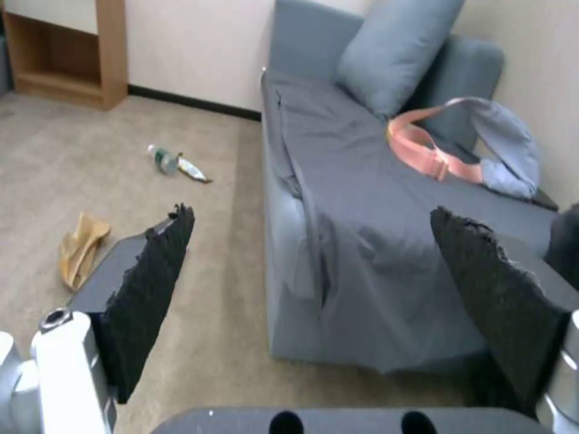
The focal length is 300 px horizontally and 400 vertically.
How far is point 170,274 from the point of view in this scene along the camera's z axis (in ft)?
0.324

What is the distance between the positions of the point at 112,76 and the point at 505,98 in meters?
1.798

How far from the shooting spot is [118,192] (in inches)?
39.73

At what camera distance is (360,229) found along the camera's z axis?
498 mm

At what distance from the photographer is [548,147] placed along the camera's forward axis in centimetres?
85.4

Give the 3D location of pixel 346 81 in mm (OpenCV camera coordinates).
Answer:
(274, -508, 1456)

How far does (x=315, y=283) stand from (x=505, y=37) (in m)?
1.064

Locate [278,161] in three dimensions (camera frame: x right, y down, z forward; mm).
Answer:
(-28, -93, 648)

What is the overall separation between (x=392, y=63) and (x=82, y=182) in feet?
3.889

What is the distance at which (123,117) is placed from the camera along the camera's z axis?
59.06 inches

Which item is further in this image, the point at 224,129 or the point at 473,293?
the point at 224,129

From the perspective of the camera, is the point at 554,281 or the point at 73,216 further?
the point at 73,216

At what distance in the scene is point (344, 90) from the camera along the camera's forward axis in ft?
5.016

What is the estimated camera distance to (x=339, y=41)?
165.6 cm

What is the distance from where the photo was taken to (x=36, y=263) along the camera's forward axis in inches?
27.95

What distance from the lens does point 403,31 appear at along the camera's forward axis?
115.3 cm

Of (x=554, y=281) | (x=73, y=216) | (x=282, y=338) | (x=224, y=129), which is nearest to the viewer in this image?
(x=554, y=281)

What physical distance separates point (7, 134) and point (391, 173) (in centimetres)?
140.4

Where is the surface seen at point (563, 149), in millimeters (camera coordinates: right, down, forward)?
(756, -141, 816)

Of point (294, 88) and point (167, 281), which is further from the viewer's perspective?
point (294, 88)

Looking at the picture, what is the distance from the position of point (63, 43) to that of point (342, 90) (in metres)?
1.551

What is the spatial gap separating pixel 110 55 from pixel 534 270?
1860 mm

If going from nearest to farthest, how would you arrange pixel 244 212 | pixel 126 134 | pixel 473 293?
pixel 473 293
pixel 244 212
pixel 126 134
